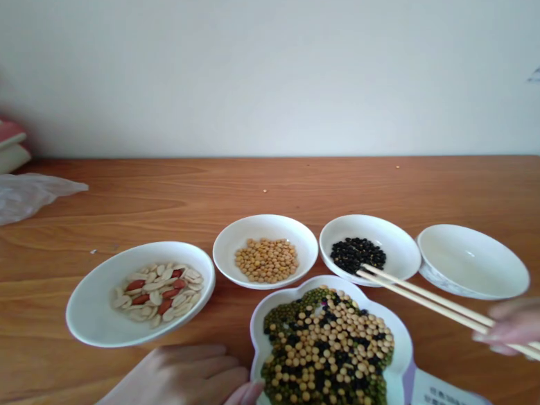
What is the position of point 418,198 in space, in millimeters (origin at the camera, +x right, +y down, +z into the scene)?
(286, -10, 385)

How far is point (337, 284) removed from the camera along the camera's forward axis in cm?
24.4

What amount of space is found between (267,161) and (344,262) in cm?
35.5

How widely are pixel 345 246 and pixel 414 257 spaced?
86 millimetres

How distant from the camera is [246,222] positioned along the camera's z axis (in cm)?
28.0

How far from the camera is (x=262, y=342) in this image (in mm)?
203

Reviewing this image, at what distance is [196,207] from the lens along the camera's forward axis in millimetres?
375

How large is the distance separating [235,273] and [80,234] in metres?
0.245

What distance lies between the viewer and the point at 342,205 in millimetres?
378

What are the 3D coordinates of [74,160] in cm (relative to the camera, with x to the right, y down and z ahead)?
(-43.3, -12.3, 53.0)

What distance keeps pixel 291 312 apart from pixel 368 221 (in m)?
0.173

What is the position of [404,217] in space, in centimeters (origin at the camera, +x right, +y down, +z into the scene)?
(23.5, 3.4, 35.2)

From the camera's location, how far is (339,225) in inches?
11.16

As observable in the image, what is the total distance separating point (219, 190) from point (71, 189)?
0.736ft

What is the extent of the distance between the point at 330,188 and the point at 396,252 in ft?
0.648

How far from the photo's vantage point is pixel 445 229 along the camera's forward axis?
10.74 inches

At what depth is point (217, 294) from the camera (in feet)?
0.848

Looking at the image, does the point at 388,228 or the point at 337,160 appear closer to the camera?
the point at 388,228

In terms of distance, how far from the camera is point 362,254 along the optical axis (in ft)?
0.924
